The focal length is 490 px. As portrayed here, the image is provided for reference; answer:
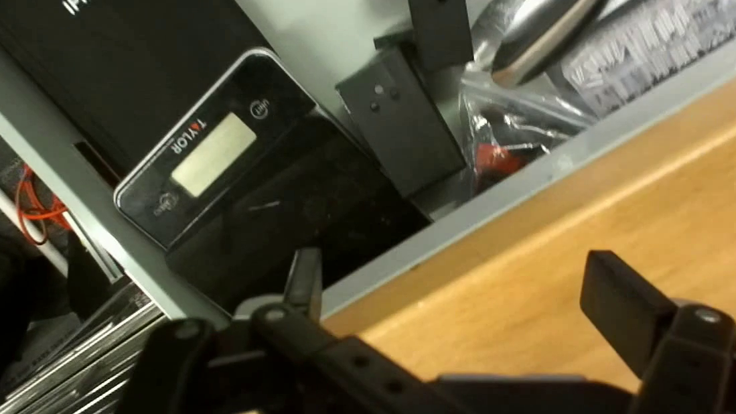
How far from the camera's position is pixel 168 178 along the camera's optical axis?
0.318 metres

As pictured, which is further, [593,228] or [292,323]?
[593,228]

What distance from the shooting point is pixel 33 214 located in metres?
1.238

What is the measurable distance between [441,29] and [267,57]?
0.342ft

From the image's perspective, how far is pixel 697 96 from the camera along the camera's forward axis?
0.202 m

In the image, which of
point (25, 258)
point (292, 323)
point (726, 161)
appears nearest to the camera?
point (292, 323)

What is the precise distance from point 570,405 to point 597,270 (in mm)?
73

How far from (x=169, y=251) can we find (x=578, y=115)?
272 millimetres

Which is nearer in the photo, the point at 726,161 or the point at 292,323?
the point at 292,323

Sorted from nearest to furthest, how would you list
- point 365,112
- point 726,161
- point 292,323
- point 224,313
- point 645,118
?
point 292,323 → point 726,161 → point 645,118 → point 365,112 → point 224,313

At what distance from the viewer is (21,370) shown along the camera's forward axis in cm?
119.3

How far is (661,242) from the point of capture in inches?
7.20

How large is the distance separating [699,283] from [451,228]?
4.08 inches

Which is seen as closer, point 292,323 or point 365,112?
point 292,323

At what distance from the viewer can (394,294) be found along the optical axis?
22.6 cm

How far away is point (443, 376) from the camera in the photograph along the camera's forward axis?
10.1 centimetres

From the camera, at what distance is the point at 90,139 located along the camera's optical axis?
333 mm

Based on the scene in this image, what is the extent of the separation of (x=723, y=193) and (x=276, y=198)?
23.5 cm

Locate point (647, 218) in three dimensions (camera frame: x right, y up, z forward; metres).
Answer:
(0.102, -0.004, 0.180)

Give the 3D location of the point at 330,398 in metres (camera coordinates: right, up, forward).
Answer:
(-0.007, -0.035, 0.091)

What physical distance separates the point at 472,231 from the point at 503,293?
0.040m

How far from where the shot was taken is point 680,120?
0.646 feet

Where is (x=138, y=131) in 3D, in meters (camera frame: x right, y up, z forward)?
(-0.152, 0.050, 0.322)
